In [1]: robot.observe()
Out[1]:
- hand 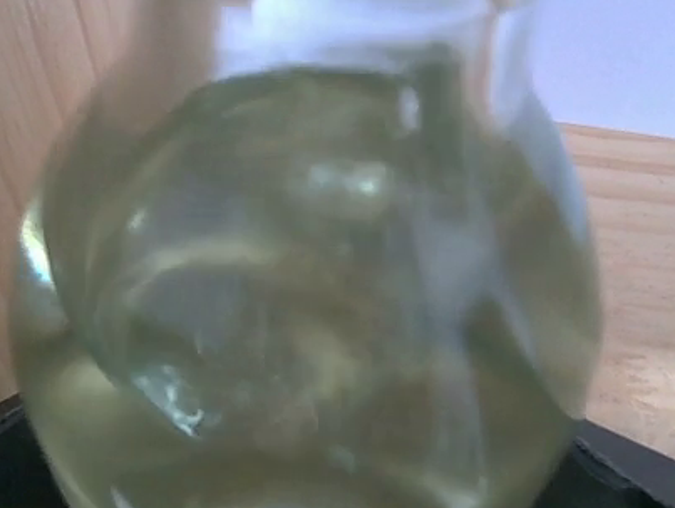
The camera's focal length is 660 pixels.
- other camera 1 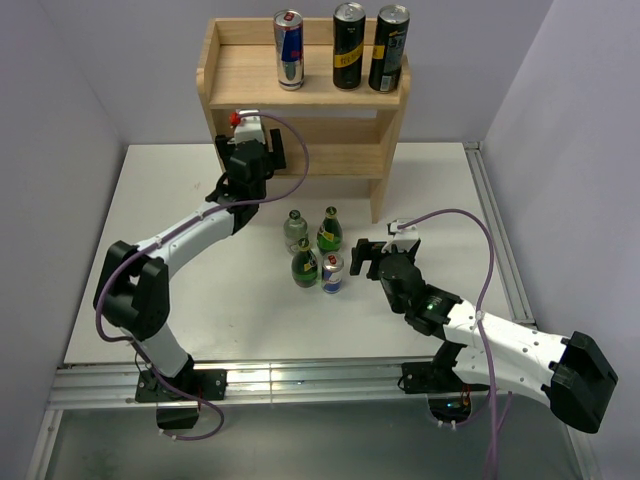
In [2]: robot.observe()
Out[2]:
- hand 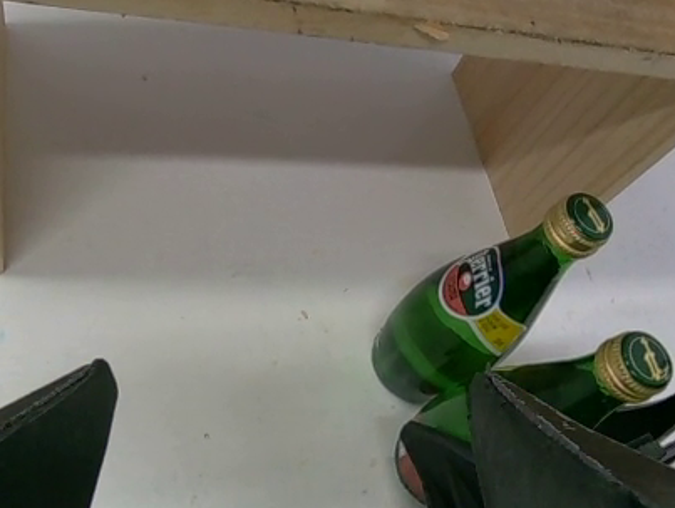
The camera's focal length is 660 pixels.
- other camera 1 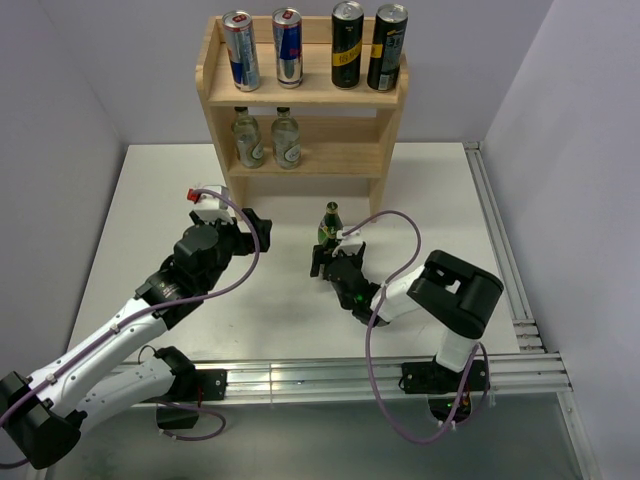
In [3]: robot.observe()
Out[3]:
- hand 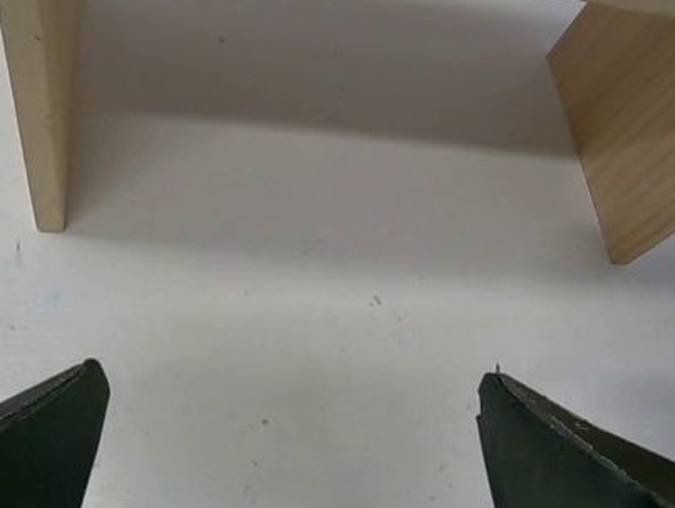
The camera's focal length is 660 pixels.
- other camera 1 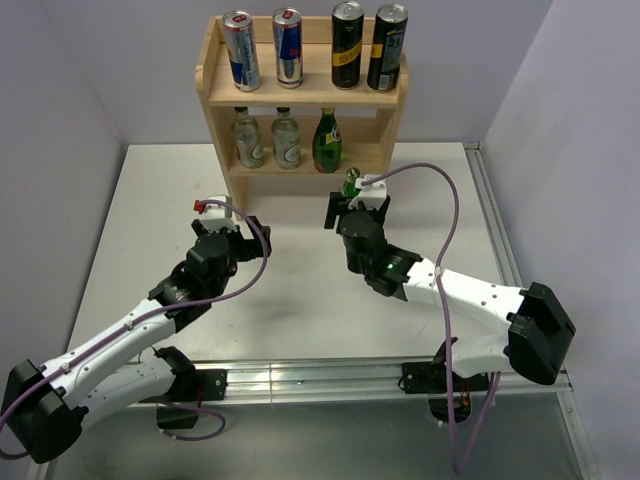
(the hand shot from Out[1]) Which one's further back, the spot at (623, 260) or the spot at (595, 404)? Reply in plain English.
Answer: the spot at (623, 260)
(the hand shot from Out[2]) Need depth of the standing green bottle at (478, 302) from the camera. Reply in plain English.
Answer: I'd estimate 0.341 m.
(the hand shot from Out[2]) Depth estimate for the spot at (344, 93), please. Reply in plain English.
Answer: Close to 0.549 m.
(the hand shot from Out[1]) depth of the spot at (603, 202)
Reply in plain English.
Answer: Maybe 0.234 m.
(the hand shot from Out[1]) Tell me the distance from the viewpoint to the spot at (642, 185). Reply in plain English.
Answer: The depth is 0.241 m.
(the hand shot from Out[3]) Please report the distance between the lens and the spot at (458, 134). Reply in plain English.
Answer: 0.491 m.
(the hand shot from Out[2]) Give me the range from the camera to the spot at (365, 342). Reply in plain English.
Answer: Somewhere near 0.440 m.
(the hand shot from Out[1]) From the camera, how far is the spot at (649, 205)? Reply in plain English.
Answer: Approximately 0.236 m.
